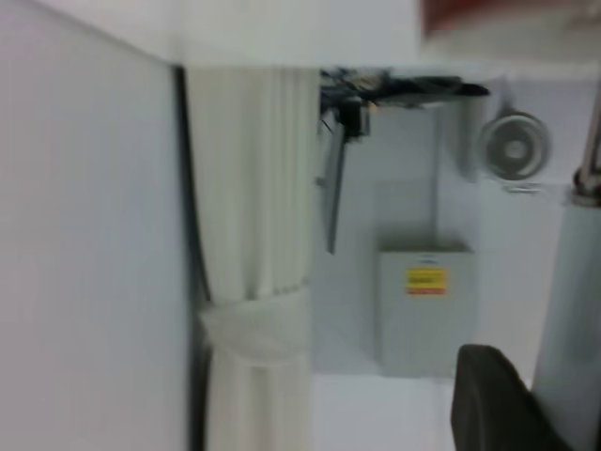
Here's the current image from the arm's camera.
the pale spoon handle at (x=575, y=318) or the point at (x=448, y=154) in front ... the pale spoon handle at (x=575, y=318)
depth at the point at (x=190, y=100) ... 3 ft
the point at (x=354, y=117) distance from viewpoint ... 8 ft
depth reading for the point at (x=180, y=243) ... 3 ft
